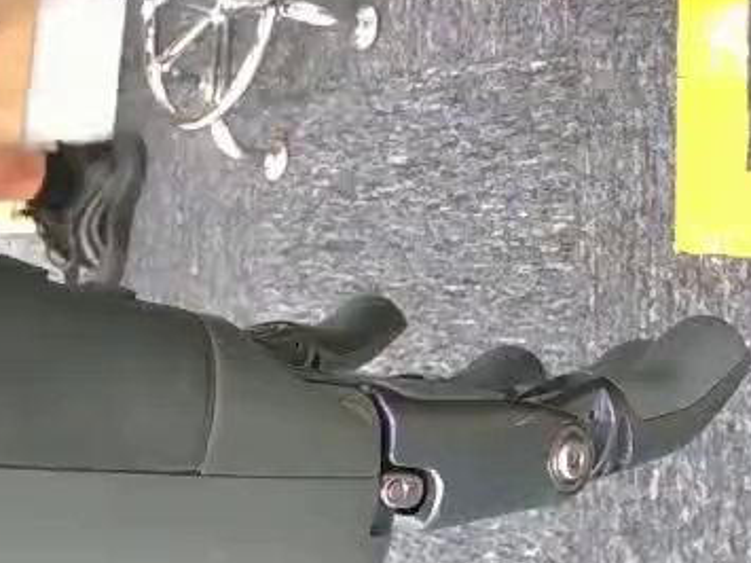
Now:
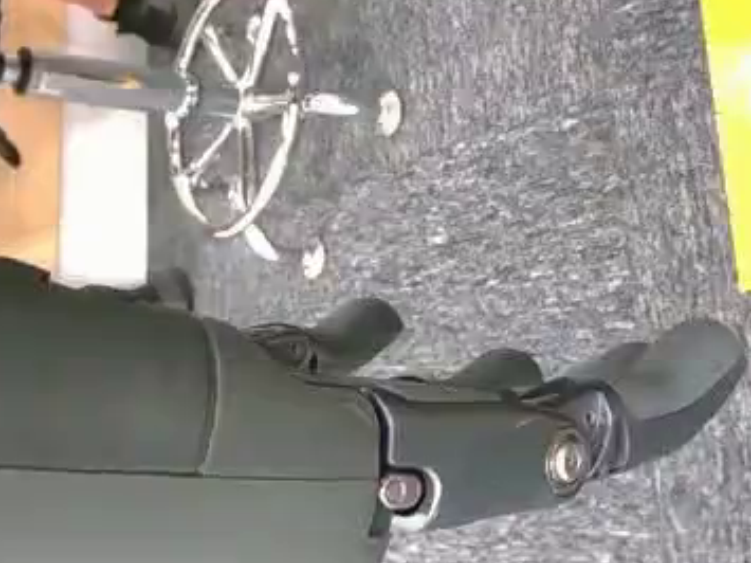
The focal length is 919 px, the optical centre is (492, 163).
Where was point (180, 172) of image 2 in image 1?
[153, 59]
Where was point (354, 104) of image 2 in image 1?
[331, 16]
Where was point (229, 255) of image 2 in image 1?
[194, 146]
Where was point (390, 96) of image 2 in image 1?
[367, 11]
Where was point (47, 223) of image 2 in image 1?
[15, 88]
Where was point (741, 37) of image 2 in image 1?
[712, 5]
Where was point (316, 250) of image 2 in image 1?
[279, 153]
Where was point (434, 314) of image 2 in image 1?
[386, 231]
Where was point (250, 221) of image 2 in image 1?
[218, 116]
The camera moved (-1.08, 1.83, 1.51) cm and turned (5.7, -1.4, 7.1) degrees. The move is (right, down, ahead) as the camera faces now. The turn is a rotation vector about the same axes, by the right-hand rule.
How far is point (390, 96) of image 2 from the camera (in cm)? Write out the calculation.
In image 1: (367, 11)
Lens distortion: small
Corrected for the turn = (367, 11) rotated by (-5.7, 1.4, -7.1) degrees = (379, 119)
Shift in y = 119 - 96 = 23 px
Pixels from centre = 119 - 163 = -44 px
Depth = (focal length · move down - pixels from centre · move ahead) / shift = (919 · 1.83 - (-44) · 1.51) / 23 = (1681.77 - (-66.44)) / 23 = 1748.21 / 23 = 76.0 cm
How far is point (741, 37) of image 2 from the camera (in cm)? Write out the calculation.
In image 1: (712, 5)
Lens distortion: small
Corrected for the turn = (712, 5) rotated by (-5.7, 1.4, -7.1) degrees = (717, 70)
Shift in y = 70 - 37 = 33 px
Pixels from centre = 70 - 163 = -93 px
Depth = (focal length · move down - pixels from centre · move ahead) / shift = (919 · 1.83 - (-93) · 1.51) / 33 = (1681.77 - (-140.43)) / 33 = 1822.2 / 33 = 55.2 cm
